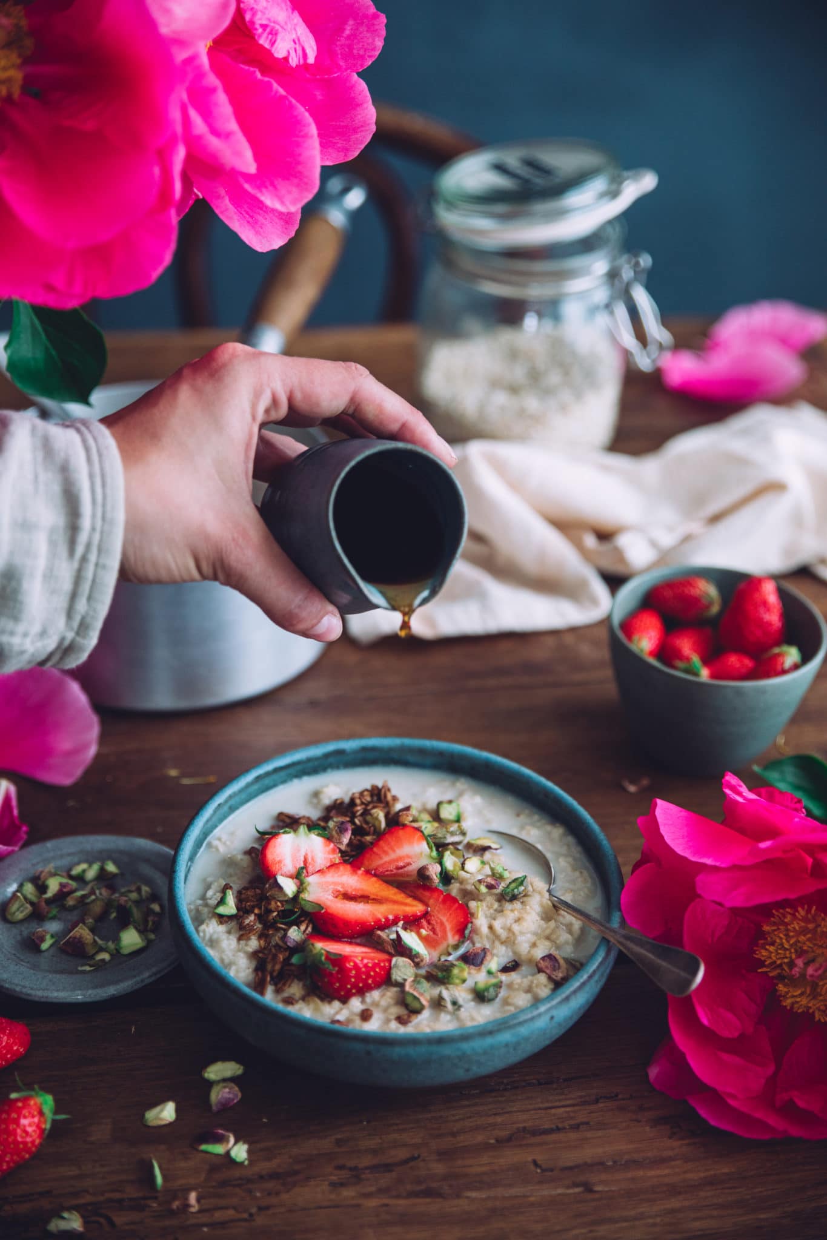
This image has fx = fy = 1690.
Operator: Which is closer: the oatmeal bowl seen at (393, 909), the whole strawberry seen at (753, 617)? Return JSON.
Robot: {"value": "oatmeal bowl"}
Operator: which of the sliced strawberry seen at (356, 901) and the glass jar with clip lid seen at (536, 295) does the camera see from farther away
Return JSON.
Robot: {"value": "glass jar with clip lid"}
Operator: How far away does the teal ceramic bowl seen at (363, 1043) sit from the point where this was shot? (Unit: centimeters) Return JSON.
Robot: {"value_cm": 57.7}
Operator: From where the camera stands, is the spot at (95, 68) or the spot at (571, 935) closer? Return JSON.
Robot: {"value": "spot at (95, 68)"}
